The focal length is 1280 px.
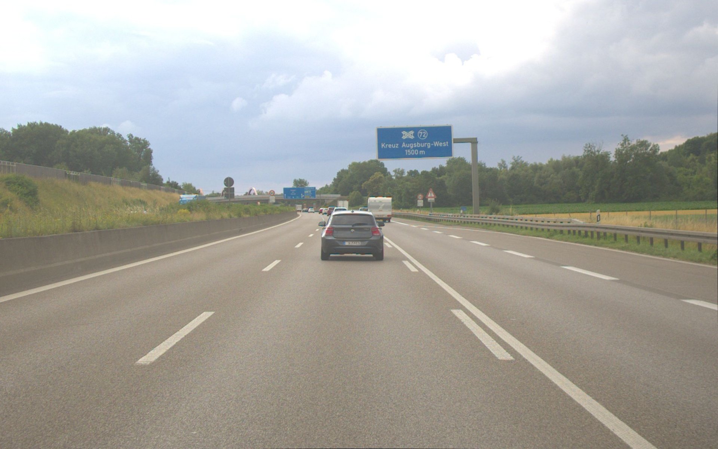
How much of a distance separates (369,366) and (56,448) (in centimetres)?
467

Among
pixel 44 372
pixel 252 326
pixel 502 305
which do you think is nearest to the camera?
pixel 44 372

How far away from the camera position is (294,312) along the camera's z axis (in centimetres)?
1825

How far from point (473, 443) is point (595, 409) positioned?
1709 mm

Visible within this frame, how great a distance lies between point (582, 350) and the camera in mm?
13601

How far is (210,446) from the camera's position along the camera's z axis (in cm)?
813

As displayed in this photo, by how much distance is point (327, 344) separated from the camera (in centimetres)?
1406

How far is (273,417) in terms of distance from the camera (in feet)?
30.3

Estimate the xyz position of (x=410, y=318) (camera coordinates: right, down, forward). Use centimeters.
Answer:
(74, 133, 1741)

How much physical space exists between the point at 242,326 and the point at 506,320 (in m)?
3.53

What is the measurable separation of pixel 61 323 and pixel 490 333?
5.53 m

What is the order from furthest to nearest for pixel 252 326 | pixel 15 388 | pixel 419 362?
pixel 252 326 → pixel 419 362 → pixel 15 388

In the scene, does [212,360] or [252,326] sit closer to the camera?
[212,360]

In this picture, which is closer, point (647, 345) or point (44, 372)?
point (44, 372)

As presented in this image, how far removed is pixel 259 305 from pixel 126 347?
5.74 meters

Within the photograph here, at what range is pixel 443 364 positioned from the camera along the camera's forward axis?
12409 millimetres

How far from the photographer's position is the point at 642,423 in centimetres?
905

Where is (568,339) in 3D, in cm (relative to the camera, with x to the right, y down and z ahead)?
(243, 137, 1469)

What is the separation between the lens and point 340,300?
20.3m

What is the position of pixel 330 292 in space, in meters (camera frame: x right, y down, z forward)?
(-0.45, 1.25, 22.31)

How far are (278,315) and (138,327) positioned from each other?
7.75ft

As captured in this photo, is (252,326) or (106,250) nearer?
(252,326)

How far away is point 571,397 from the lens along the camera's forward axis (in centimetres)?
1021
